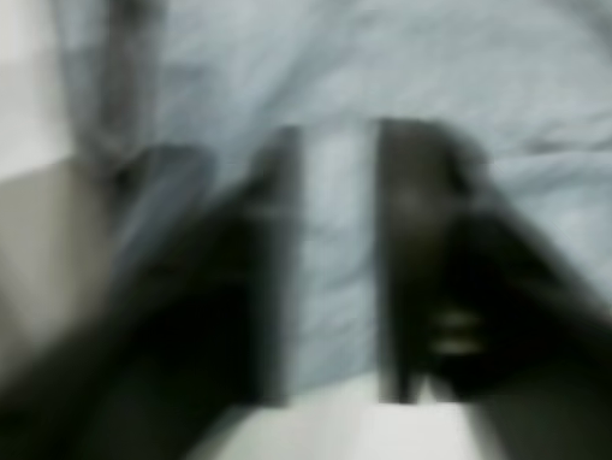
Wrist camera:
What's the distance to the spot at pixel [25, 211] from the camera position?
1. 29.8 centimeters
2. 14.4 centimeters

2.

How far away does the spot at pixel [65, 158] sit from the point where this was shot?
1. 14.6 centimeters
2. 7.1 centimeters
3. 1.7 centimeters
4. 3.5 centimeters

1.

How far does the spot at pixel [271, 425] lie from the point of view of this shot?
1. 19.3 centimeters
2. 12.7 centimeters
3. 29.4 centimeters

1.

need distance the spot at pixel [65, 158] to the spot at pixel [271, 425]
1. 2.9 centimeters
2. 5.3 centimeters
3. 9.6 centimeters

3.

